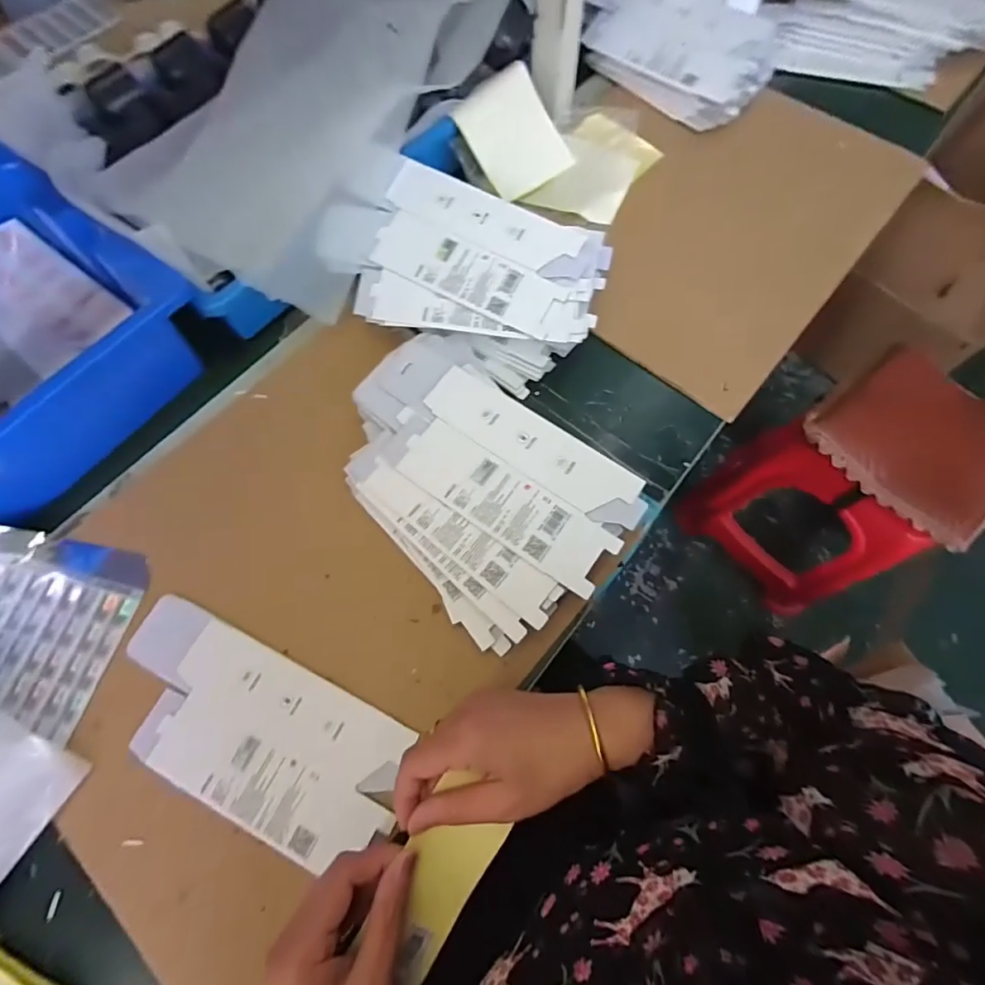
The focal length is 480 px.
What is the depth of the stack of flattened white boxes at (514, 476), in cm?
45.2
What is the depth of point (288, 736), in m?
0.396
